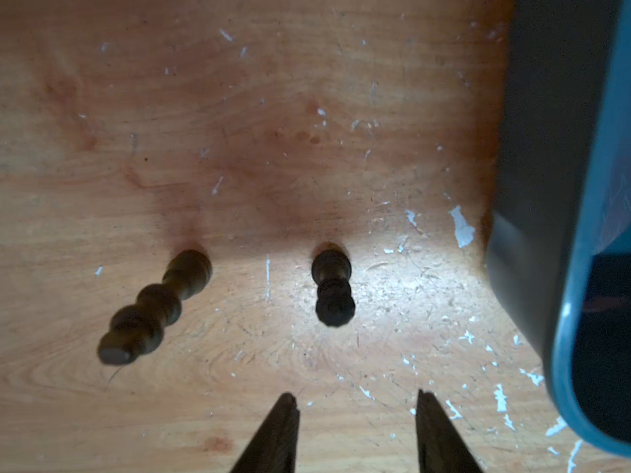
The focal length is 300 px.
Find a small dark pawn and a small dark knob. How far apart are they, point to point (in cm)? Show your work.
Small dark pawn: at (331, 264), depth ~ 12.8 cm
Small dark knob: at (133, 336), depth ~ 8.8 cm
Gap in the image plane ~ 5.9 cm
Depth gap = 12.8 - 8.8 = 4.0 cm
Distance = sqrt(gap in the image plane**2 + depth gap**2) = sqrt(5.9**2 + 4.0**2) = 7.1 cm
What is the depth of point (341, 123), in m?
0.121
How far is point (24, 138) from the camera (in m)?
0.114
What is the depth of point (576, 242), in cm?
7.7
